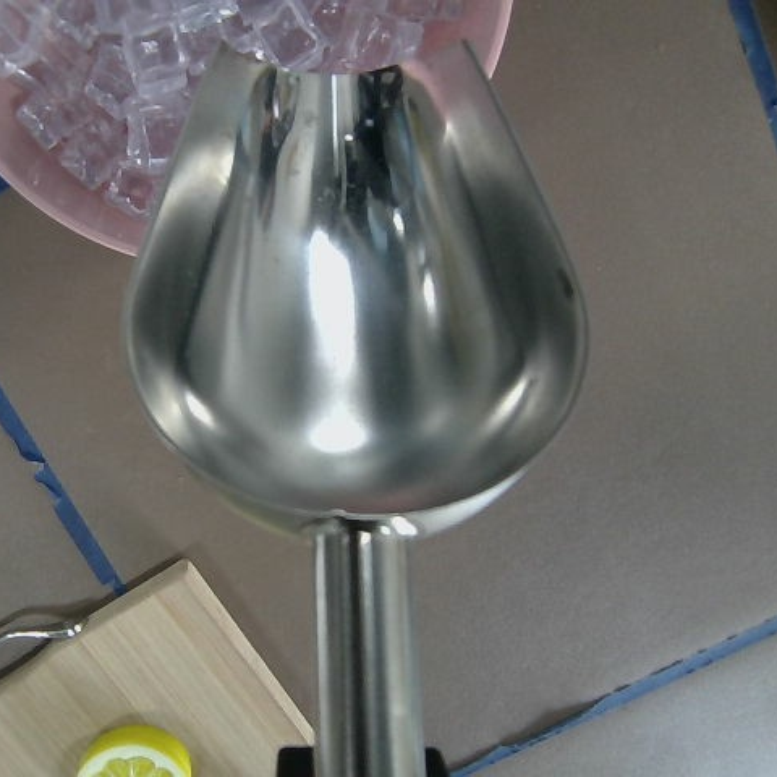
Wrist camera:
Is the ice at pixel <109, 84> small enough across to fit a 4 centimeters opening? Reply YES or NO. YES
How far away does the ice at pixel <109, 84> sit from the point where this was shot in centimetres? 29 centimeters
